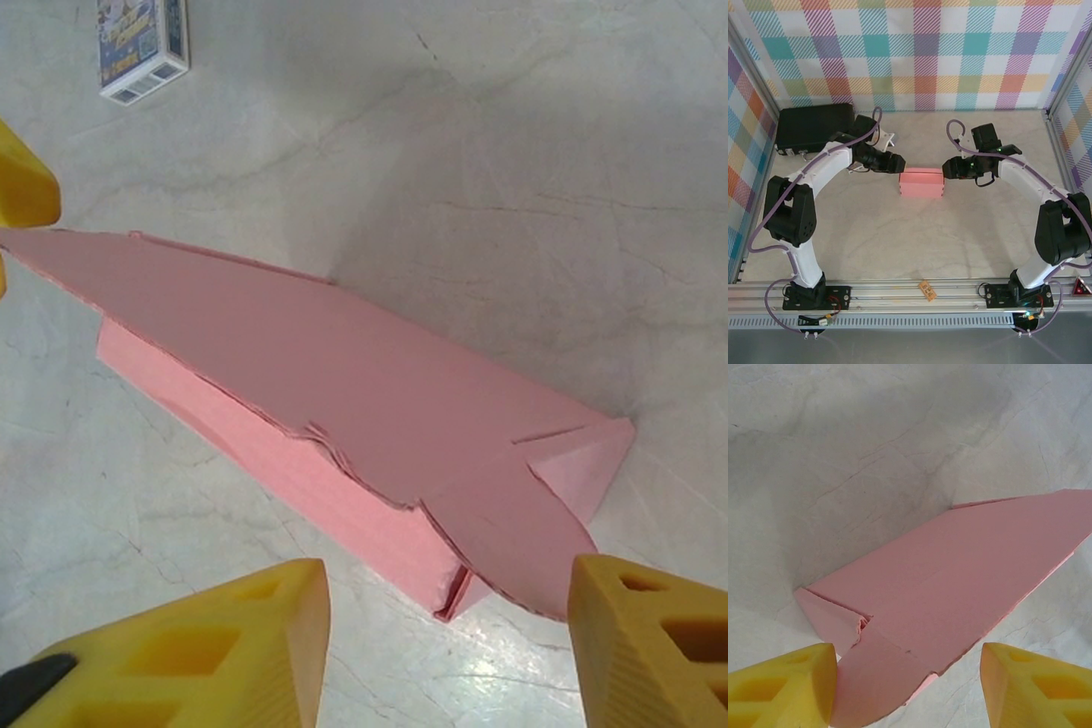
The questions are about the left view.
With respect to the fingers, the small printed carton at [141, 47] is located on the left.
Ignoring sideways offset, the small printed carton at [141, 47] is ahead of the fingertips along the gripper's pointing direction by 30.9 centimeters.
To face the small printed carton at [141, 47] head-on, the arm should shift in its camera frame up.
